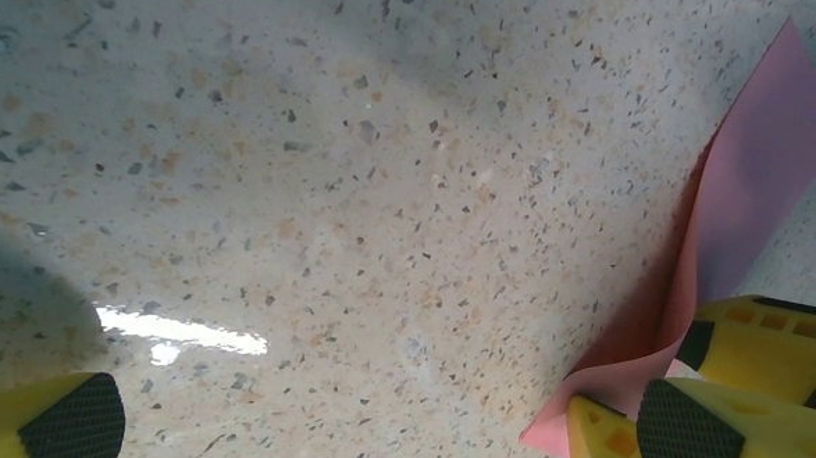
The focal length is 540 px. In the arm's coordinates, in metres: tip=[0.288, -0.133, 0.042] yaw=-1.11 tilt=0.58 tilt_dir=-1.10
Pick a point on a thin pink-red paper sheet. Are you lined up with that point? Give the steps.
Thin pink-red paper sheet: at (758, 170)
Where the gripper would land: (295, 302)
Offset right in the picture ~ 0.201 m
Offset up in the picture ~ -0.014 m, after correcting for the viewing angle (in raw pixels, the point is above the landing spot)
Picture right, in the arm's axes = (cos(yaw), sin(yaw)) = (cos(-1.11), sin(-1.11)) = (0.445, -0.896)
Picture up, in the arm's axes = (-sin(yaw), cos(yaw)) = (0.896, 0.445)
Move = offset right * picture right + offset up * picture up = 0.201 * (0.445, -0.896) + (-0.014) * (0.896, 0.445) = (0.077, -0.186) m
Goal = tip + move = (0.288, -0.133) + (0.077, -0.186) = (0.365, -0.319) m
Distance to move = sqrt(0.077**2 + (-0.186)**2) = 0.201 m
Lined up (within 0.02 m)? 0.201 >= 0.02, so no
